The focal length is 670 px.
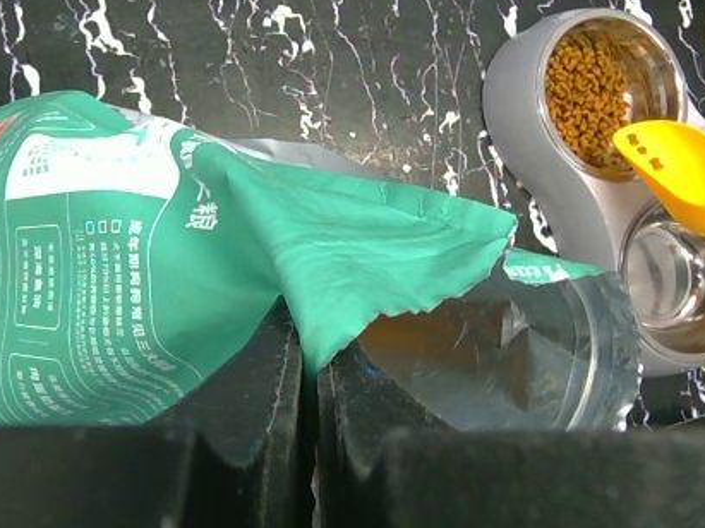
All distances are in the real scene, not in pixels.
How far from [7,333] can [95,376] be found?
30 millimetres

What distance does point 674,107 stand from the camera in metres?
0.53

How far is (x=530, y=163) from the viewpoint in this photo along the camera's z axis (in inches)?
20.65

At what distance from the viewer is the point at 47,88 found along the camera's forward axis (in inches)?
17.28

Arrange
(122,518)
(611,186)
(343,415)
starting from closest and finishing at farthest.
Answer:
(122,518) → (343,415) → (611,186)

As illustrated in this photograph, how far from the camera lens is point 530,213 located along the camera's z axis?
0.55 meters

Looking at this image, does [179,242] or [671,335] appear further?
[671,335]

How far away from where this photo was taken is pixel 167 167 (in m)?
0.18

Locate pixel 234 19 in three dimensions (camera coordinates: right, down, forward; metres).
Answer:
(-0.087, -0.179, 0.479)

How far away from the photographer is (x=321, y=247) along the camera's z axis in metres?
0.14

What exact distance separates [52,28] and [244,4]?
0.14 metres

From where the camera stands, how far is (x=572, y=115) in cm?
53.8

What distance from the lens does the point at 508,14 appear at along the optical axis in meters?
0.55

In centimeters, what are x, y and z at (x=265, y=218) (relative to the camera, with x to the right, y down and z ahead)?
(-2.0, -1.0, 14.8)

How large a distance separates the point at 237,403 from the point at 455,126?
0.47 m

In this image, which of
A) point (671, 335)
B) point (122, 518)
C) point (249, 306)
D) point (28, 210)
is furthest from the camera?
point (671, 335)

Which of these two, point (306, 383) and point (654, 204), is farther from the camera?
point (654, 204)

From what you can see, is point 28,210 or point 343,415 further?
point 28,210

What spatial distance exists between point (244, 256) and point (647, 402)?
1.683ft

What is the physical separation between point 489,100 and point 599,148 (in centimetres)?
10.0

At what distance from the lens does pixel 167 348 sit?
164 mm

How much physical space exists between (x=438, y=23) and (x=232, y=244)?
425 millimetres

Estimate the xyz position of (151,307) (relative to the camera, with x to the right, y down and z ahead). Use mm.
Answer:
(-49, 11, 164)
